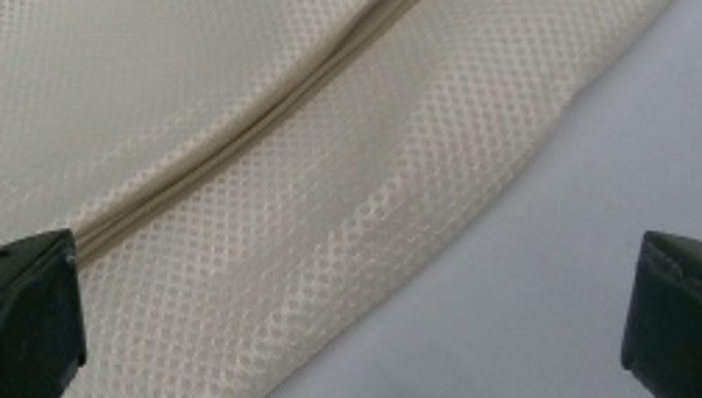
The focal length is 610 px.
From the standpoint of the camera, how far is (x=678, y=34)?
0.707ft

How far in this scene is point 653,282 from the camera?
8.8 cm

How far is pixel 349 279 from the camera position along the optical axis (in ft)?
0.516

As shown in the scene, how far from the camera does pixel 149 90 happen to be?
0.205 m

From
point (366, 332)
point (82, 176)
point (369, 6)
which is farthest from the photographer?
point (369, 6)

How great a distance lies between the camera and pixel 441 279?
16.3cm

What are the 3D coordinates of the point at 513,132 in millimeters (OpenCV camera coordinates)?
(47, -19, 183)

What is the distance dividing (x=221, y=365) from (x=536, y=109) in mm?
118

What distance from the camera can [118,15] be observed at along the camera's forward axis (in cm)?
22.9

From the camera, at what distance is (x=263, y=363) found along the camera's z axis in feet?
0.479

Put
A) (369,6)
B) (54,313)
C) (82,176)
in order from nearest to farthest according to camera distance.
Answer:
(54,313) → (82,176) → (369,6)

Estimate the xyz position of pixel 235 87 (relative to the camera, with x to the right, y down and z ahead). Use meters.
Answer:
(-0.039, -0.037, 0.201)

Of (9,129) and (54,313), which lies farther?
(9,129)

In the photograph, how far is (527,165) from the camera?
18.4 cm

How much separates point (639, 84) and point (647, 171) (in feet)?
0.114

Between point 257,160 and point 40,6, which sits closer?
point 257,160

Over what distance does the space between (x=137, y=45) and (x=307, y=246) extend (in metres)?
0.112

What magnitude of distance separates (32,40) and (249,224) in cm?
12.8

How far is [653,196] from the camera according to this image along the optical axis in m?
0.179

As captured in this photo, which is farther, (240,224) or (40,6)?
(40,6)

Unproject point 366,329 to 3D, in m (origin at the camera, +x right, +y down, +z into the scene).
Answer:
(0.004, 0.034, 0.156)

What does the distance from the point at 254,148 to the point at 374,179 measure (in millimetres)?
40

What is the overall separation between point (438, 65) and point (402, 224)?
5.7 centimetres
